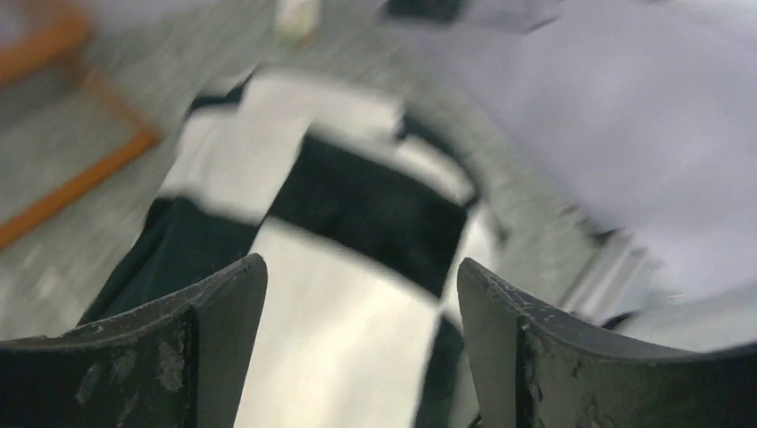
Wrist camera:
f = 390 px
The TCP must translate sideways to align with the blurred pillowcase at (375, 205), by 0.3 centimeters right.
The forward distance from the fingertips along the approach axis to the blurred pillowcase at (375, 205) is 12.7 centimeters.
